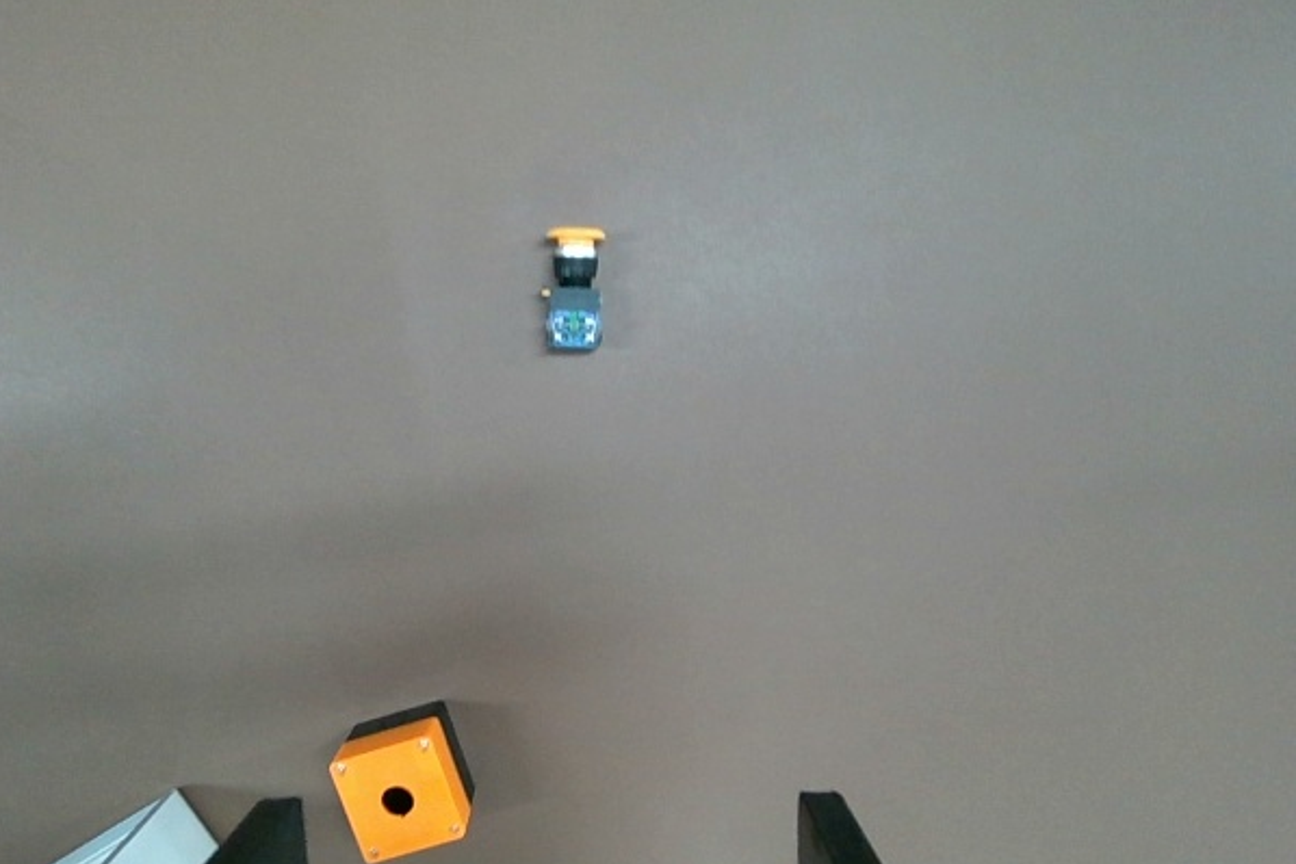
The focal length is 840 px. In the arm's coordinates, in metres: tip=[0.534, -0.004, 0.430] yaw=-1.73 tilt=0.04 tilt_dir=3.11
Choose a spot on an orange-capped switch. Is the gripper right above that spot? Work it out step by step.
Orange-capped switch: pixel (577, 295)
Where the gripper would land: (583, 495)
Gap right in the image ≈ -0.001 m
Gap up in the image ≈ 0.134 m
Image right, in the arm's axes = (cos(yaw), sin(yaw)) = (cos(-1.73), sin(-1.73)) = (-0.159, -0.987)
Image up, in the arm's axes = (-sin(yaw), cos(yaw)) = (0.987, -0.159)
Move = gap right · image right + gap up · image up = -0.001 · (-0.159, -0.987) + 0.134 · (0.987, -0.159) = (0.132, -0.020) m
New position = tip + move = (0.534, -0.004) + (0.132, -0.020) = (0.666, -0.024) m
Distance to move = √(0.132² + (-0.020)²) = 0.134 m
Lined up (within 0.02 m)? 0.134 ≥ 0.02, so no
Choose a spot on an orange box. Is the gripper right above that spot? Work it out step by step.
Orange box: pixel (404, 787)
Where the gripper would land: (583, 495)
Gap right in the image ≈ -0.123 m
Gap up in the image ≈ -0.190 m
Image right, in the arm's axes = (cos(yaw), sin(yaw)) = (cos(-1.73), sin(-1.73)) = (-0.159, -0.987)
Image up, in the arm's axes = (-sin(yaw), cos(yaw)) = (0.987, -0.159)
Move = gap right · image right + gap up · image up = -0.123 · (-0.159, -0.987) + (-0.190) · (0.987, -0.159) = (-0.168, 0.152) m
New position = tip + move = (0.534, -0.004) + (-0.168, 0.152) = (0.366, 0.148) m
Distance to move = √((-0.168)² + 0.152²) = 0.227 m
Lined up (within 0.02 m)? 0.227 ≥ 0.02, so no
